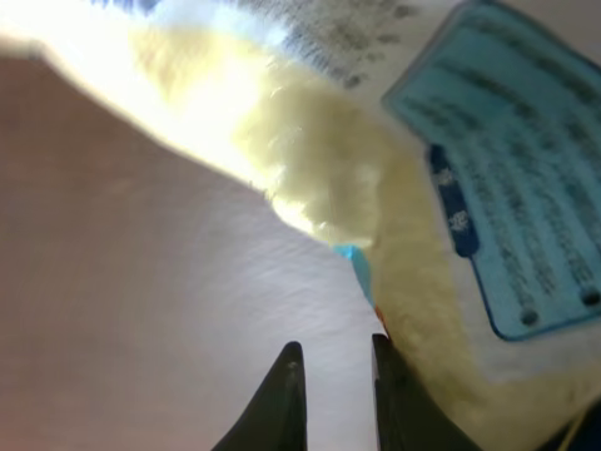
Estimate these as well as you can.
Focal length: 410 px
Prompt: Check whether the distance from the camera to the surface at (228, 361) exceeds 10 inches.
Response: no

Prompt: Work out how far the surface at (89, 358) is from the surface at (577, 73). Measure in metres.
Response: 0.184 metres

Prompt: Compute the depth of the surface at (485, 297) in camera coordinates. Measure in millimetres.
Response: 87 millimetres

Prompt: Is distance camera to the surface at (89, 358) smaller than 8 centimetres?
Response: no

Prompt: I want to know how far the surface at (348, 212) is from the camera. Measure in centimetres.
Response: 10.3 centimetres

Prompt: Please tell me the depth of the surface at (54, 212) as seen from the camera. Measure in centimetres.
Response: 13.7 centimetres

